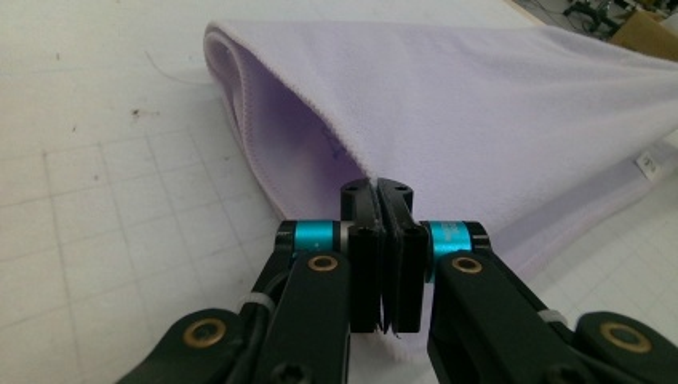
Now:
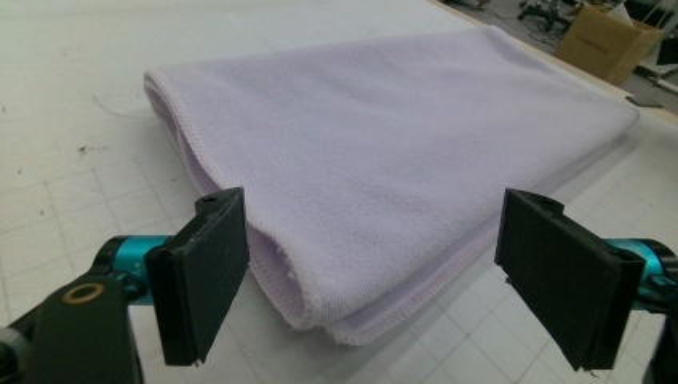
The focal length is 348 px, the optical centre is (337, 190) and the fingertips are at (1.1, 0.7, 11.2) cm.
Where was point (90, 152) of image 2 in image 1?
[143, 117]
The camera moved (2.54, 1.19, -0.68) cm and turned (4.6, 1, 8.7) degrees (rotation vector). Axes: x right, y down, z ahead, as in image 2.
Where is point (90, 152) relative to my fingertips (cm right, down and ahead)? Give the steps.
Match in image 1: (143, 117)
Lens distortion: small
With the camera's turn undone = (143, 117) rotated by (-4.6, -1, -8.7) degrees = (130, 176)
Disparity in x = 130 - 90 = 40 px
Pixels from centre = 130 - 337 = -207 px
Depth = (focal length × move right - pixels from centre × move ahead) / disparity = (348 × 2.54 - (-207) × (-0.68)) / 40 = (883.92 - 140.76) / 40 = 743.16 / 40 = 18.6 cm
Right of the camera ≈ -13.4 cm
Down from the camera ≈ -2.0 cm
Offset = (right, down, depth) - fingertips = (-13.4, -2.0, 18.6) - (1.1, 0.7, 11.2) = (-14.5, -2.7, 7.4) cm
Between the fingers? no
